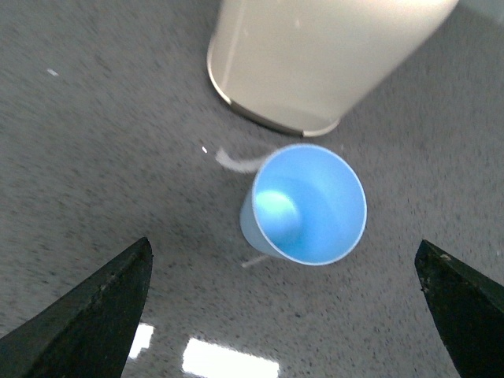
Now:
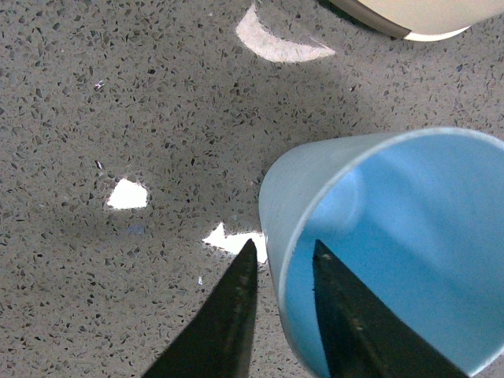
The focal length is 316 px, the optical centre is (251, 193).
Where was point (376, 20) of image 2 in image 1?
[285, 129]
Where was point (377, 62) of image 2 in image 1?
hidden
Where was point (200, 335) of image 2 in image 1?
on the gripper
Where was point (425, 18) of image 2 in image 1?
[306, 125]
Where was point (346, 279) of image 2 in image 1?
on the gripper
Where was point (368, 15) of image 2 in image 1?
[281, 127]
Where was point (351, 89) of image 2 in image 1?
hidden
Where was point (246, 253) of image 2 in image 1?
on the gripper
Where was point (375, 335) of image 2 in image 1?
on the gripper
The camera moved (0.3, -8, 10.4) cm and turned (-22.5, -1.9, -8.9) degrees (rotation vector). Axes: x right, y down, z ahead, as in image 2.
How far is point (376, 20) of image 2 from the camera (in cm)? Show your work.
Same point in image 1: (285, 129)
Lens distortion: small
Corrected for the turn = (285, 129) rotated by (22.5, 1.9, 8.9) degrees = (325, -11)
Disparity in x = 325 - 376 = -51 px
Pixels from centre = 325 - 251 = 74 px
Depth = (focal length * move right - pixels from centre * move ahead) / disparity = (316 * 0.3 - 74 * 10.4) / (-51) = (94.8 - 769.6) / (-51) = -674.8 / (-51) = 13.2 cm
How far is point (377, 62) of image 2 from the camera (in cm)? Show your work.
Same point in image 1: hidden, so can't triangulate
Depth by eye: about 15.8 cm
